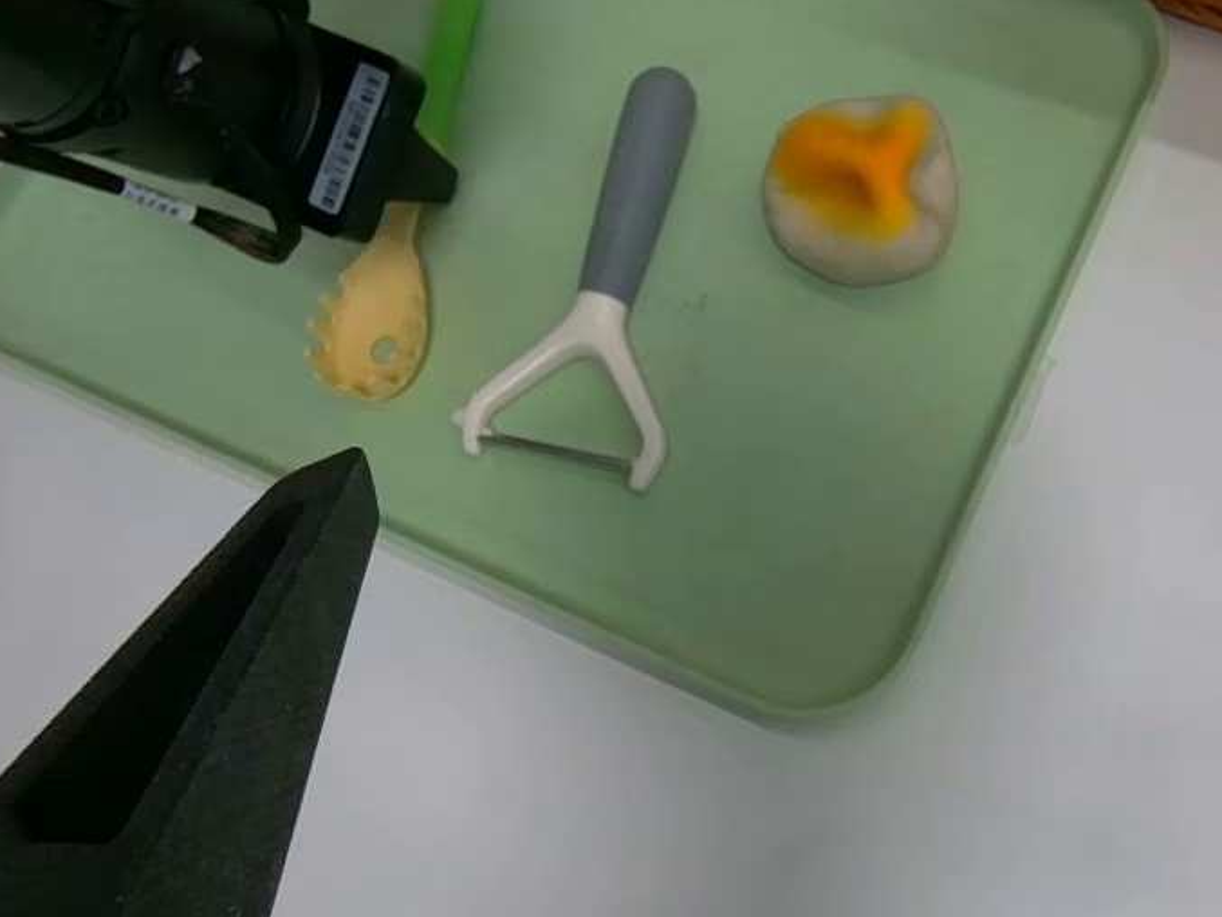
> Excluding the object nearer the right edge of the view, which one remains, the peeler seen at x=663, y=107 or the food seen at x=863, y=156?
the peeler
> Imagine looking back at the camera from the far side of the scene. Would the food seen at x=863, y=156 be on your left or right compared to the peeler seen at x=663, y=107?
left
